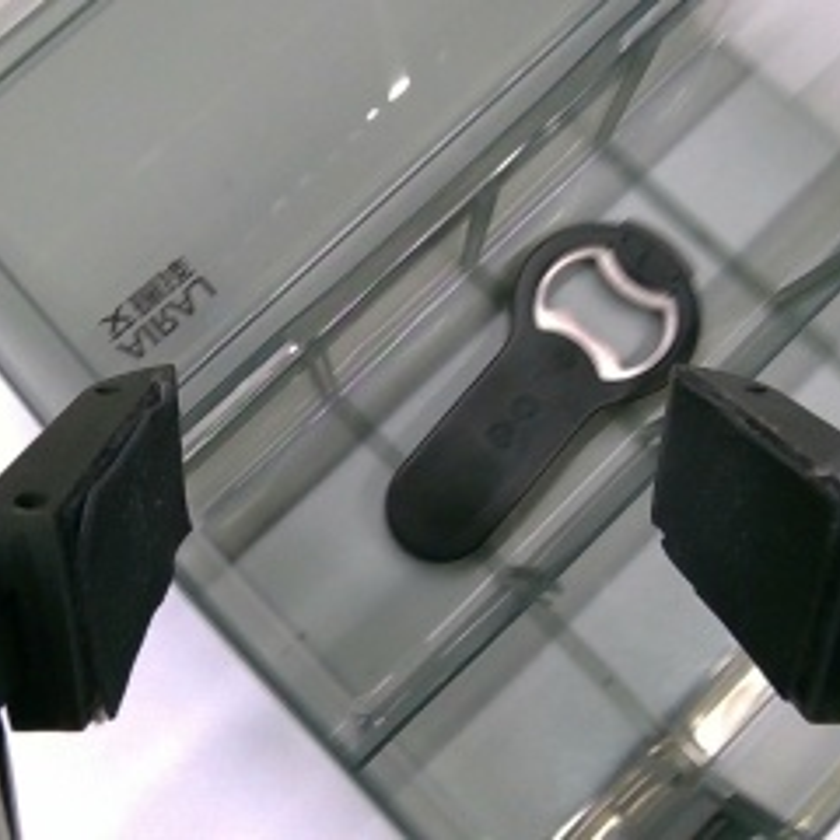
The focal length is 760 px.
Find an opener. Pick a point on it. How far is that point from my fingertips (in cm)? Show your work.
Where the fingertips would meet: pixel (442, 433), depth ≈ 11.2 cm
Opener: pixel (544, 393), depth ≈ 17.6 cm
Ahead = object depth − fingertip depth = 17.6 − 11.2 = 6.4 cm
Right of the fingertips ≈ 2.9 cm
Down from the fingertips ≈ -0.8 cm
Total distance = √(ahead² + right² + down²) = √(6.4² + 2.9² + (-0.8)²) = 7.1 cm
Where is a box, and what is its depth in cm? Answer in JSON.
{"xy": [757, 229], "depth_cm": 19.4}
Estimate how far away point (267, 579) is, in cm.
18.2
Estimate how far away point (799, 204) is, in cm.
19.5
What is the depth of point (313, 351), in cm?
15.8
